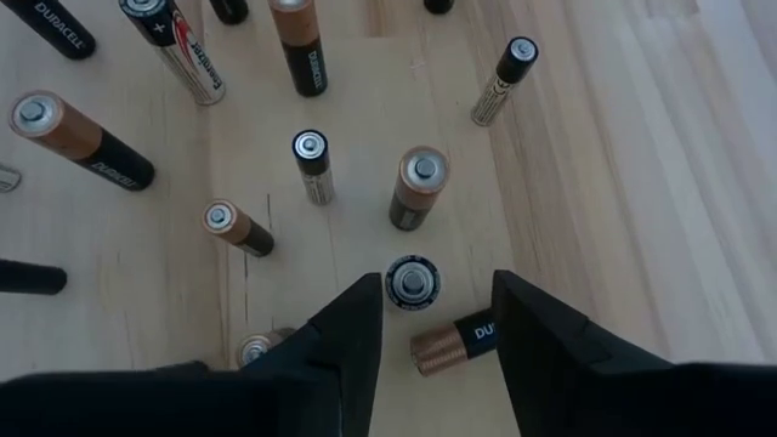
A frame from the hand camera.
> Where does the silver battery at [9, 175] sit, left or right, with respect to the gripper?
left
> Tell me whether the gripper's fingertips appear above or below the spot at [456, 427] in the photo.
above
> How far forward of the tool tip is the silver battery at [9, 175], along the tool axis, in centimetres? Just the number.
4.4
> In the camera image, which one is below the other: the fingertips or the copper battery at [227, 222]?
the fingertips
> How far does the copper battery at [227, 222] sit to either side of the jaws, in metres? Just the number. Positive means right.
-0.055
